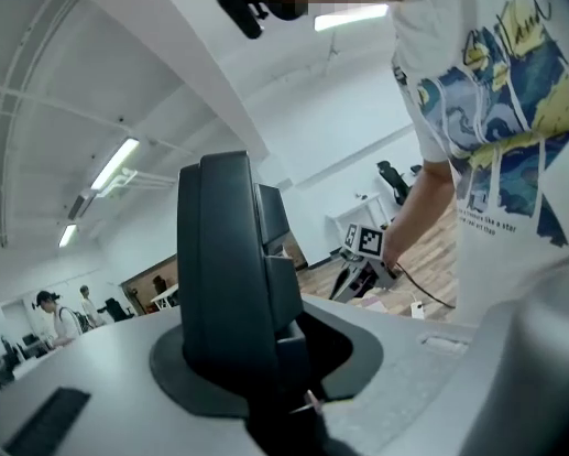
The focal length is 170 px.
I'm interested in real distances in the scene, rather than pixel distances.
Tell me how far it is between the point at (x=380, y=93) and the point at (x=137, y=231).
6.16 m.
Between the point at (x=137, y=231) and the point at (x=380, y=93), which is nearer the lens?
The point at (x=380, y=93).
Estimate the distance between the camera and the point at (x=225, y=227).
0.07 m.
